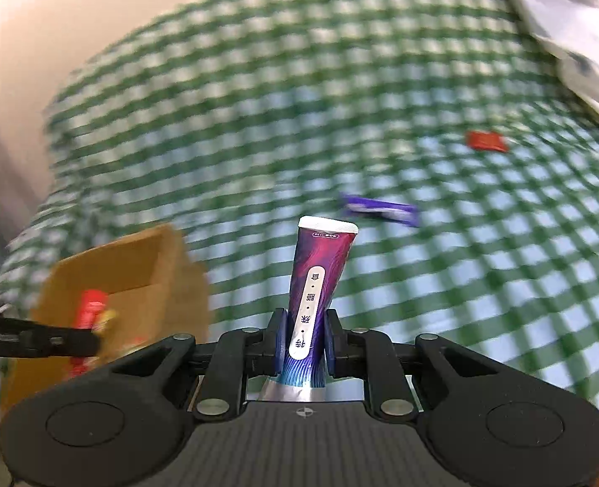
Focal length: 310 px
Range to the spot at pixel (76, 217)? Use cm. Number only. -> 57.3
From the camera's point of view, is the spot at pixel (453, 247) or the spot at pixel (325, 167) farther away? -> spot at pixel (325, 167)
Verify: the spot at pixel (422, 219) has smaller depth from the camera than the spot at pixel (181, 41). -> Yes.
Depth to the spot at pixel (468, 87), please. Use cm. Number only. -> 54.2
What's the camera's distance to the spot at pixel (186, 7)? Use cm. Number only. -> 48.6
